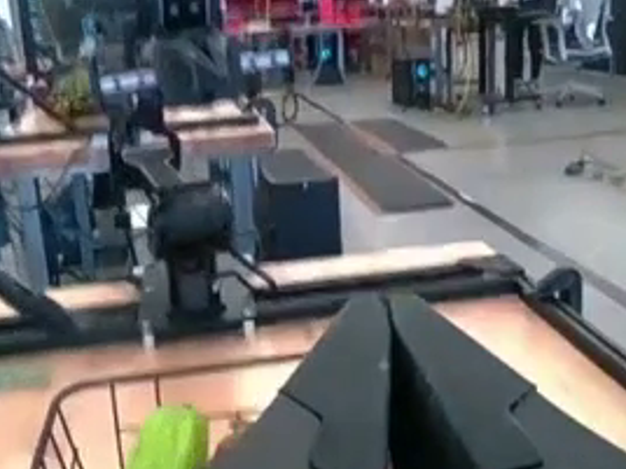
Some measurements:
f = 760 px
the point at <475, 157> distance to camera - 5.25 m
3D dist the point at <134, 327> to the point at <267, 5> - 4.33 m
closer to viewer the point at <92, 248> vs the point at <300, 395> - The point at <300, 395>
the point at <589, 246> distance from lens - 3.60 m
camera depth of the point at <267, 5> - 4.88 m
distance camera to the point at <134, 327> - 0.85 m
